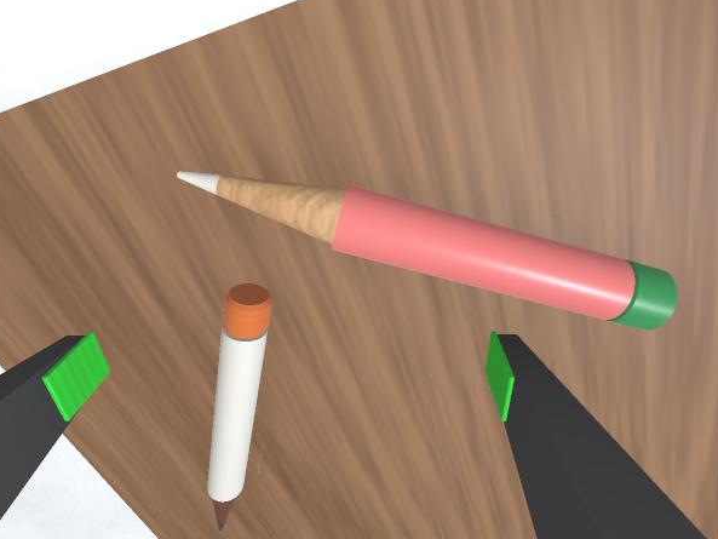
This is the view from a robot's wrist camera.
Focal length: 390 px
Prompt: Distance-wise, which is closer to the fingertips: the marker near (236, 391) or the marker near (459, 248)? Answer in a sentence.
Response: The marker near (236, 391) is nearest.

Prompt: Horizontal alignment with the spot at pixel (675, 173) requires moving which way, left or right? Tell me briefly.
Response: Easy: right.

Prompt: If the end effector travels 20 millimeters straight along where it's pointed, does it stop short of the spot at pixel (91, 183)?
Response: no

Prompt: left/right distance from the fingertips to the spot at pixel (91, 183)
Tell me briefly.
Response: Just about 46 millimeters to the left.

